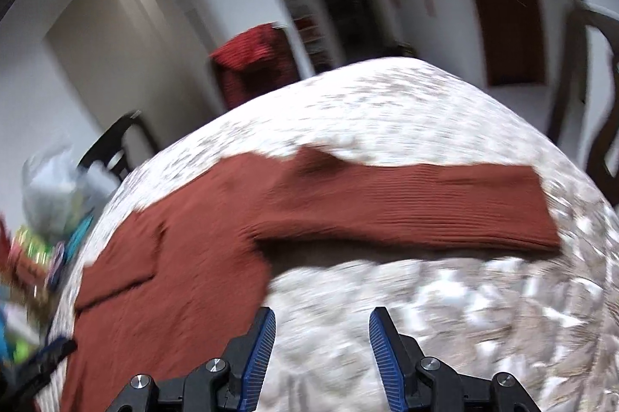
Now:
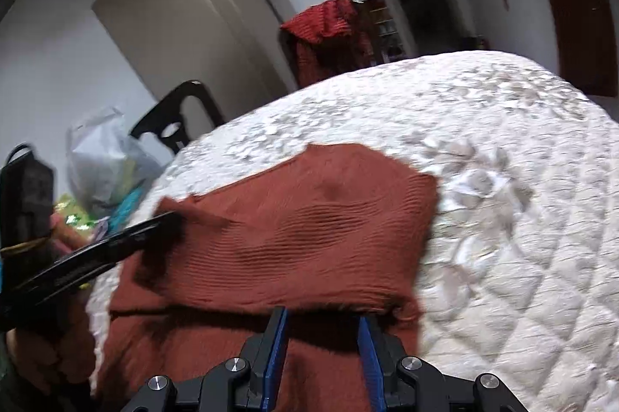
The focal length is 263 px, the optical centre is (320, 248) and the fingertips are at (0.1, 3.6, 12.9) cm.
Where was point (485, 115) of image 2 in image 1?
[356, 113]
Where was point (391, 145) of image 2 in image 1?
[277, 148]
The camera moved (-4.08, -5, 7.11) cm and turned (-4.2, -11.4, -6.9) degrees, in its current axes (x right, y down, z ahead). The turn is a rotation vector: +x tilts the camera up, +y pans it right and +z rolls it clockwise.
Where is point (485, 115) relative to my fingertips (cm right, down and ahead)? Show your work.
Same point in image 1: (356, 113)
Lens distortion: too large to triangulate
Depth by eye ≈ 19.8 cm
Right of the camera ≈ 16.4 cm
Down from the camera ≈ -13.2 cm
Offset = (right, down, depth) - fingertips = (16.4, -13.2, 19.8) - (0.1, 3.6, 12.9) = (16.3, -16.8, 6.9) cm
If I closed now, would that point be between the fingertips? no
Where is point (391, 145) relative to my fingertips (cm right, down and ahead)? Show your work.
Same point in image 1: (277, 148)
Lens distortion: too large to triangulate
Depth by eye ≈ 22.5 cm
Right of the camera ≈ 6.6 cm
Down from the camera ≈ -9.6 cm
Offset = (right, down, depth) - fingertips = (6.6, -9.6, 22.5) - (0.1, 3.6, 12.9) = (6.5, -13.2, 9.6) cm
If I closed now, would that point be between the fingertips? no
